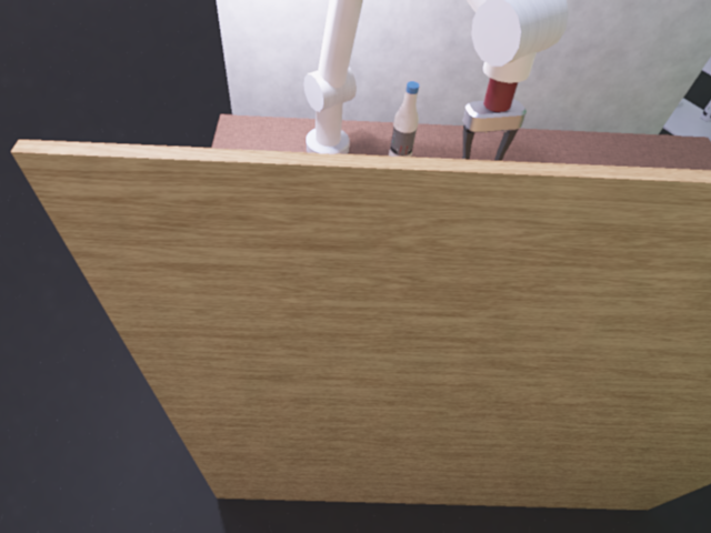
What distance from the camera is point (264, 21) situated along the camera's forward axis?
142.7cm

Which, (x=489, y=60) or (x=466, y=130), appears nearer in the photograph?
(x=489, y=60)

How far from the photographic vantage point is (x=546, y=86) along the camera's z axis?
161.4 cm

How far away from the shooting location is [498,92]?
78.1cm

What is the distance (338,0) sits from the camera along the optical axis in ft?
3.25

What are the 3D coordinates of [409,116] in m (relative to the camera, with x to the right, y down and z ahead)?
(0.131, -0.371, 1.223)

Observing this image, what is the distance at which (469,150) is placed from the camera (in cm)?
86.4

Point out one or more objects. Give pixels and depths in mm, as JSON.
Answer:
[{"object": "bottle", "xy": [406, 123], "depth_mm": 1233}]

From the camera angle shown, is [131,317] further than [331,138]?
No

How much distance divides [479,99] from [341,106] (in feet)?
2.02

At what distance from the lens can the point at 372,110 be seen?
1672 millimetres

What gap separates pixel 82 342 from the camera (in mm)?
1960

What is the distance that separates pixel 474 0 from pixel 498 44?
3.18 inches

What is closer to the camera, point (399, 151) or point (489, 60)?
point (489, 60)

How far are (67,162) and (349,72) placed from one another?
2.718 ft

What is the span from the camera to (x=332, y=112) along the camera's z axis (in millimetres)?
1240

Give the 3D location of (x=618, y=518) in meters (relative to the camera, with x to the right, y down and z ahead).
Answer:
(0.894, 0.859, 1.727)

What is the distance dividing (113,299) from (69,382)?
4.662ft
